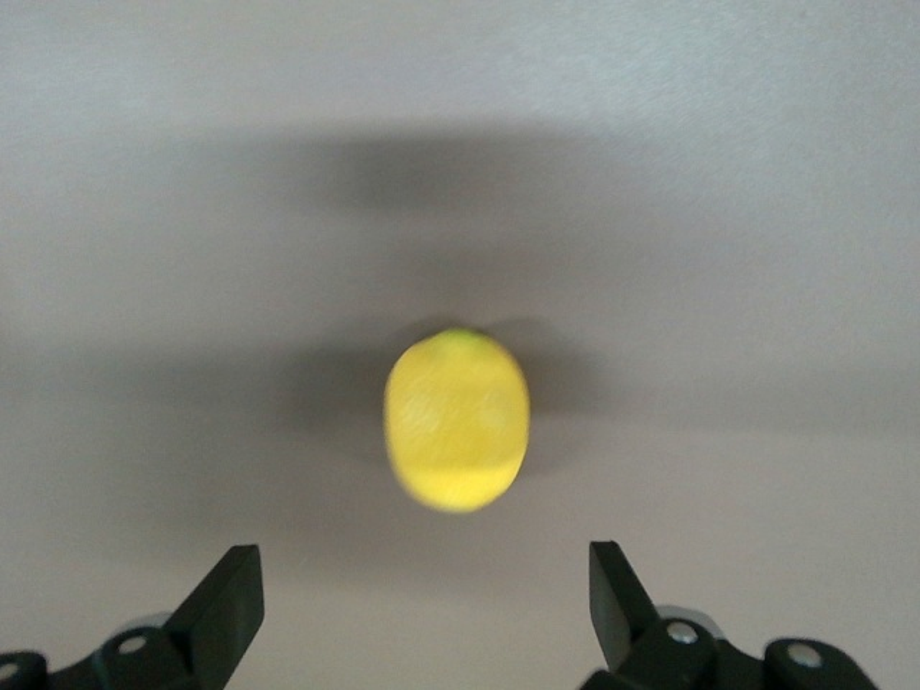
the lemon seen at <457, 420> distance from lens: 22.1cm.
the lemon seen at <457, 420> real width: 6.2cm.
